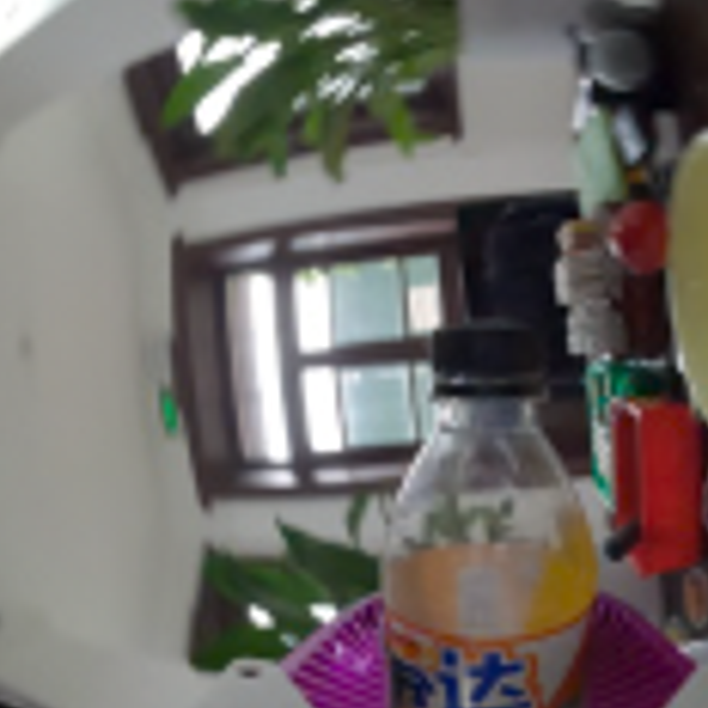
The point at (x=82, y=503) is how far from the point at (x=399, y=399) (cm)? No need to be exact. approximately 235 cm
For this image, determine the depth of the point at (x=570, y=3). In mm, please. approximately 446 mm
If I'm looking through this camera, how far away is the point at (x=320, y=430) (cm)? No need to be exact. approximately 400 cm
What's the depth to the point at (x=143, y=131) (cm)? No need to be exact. approximately 339 cm
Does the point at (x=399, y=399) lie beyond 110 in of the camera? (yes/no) yes
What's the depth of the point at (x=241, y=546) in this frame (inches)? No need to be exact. approximately 151 in
